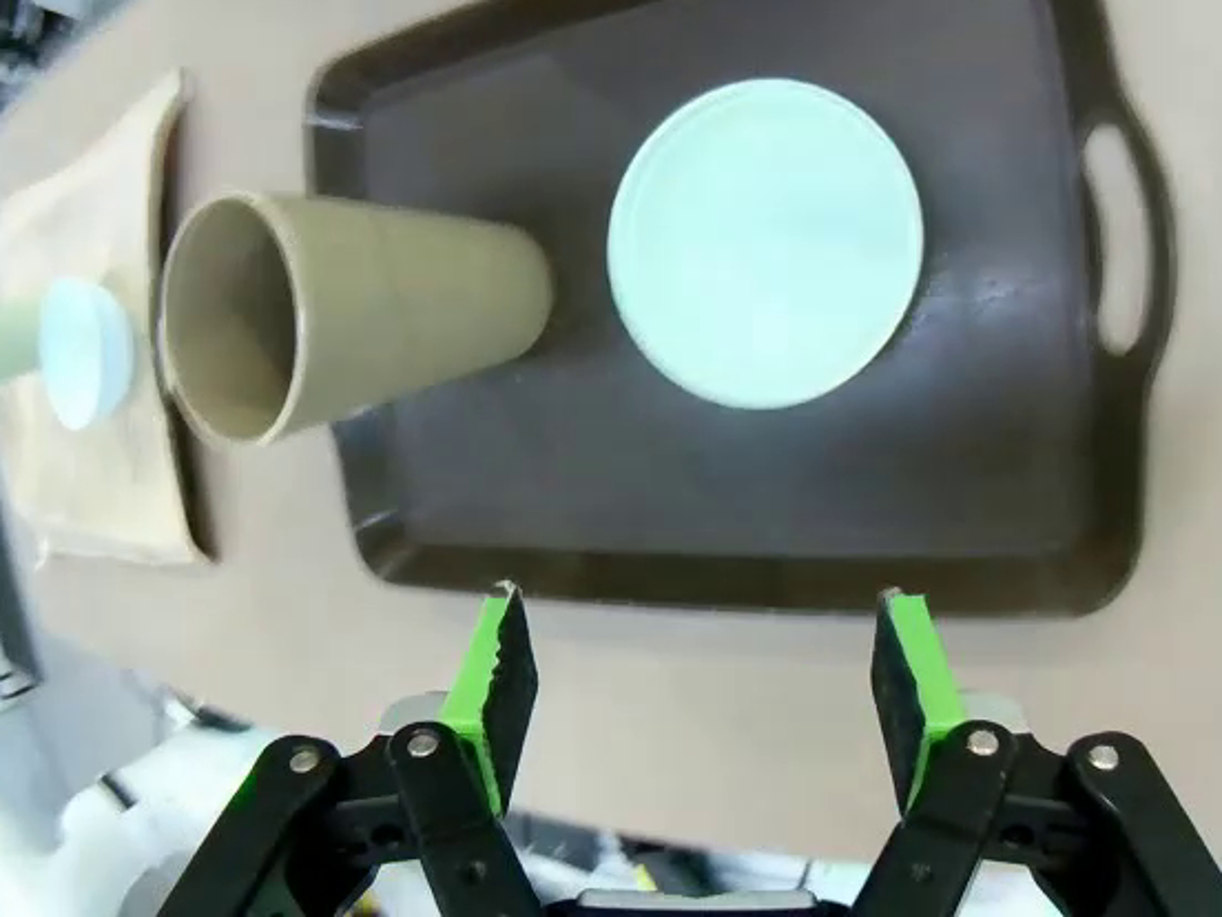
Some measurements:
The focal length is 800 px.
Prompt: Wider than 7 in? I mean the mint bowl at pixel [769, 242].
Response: no

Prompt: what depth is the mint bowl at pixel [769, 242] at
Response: Depth: 31.9 cm.

